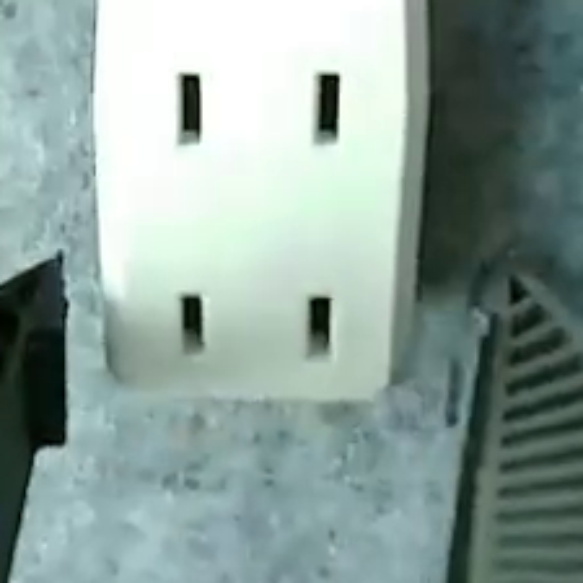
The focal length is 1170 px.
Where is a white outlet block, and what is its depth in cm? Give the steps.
Position in the image: (262, 138)
Opposite edges: (94, 97), (426, 97)
Size in pixels = 426 - 94 = 332 px
True size: about 3.0 cm
Distance = focal length * true size / size in pixels = 1170 * 3.0 / 332 = 10.6 cm
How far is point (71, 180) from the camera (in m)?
0.132
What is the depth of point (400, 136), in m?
0.102
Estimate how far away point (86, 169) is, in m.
0.131
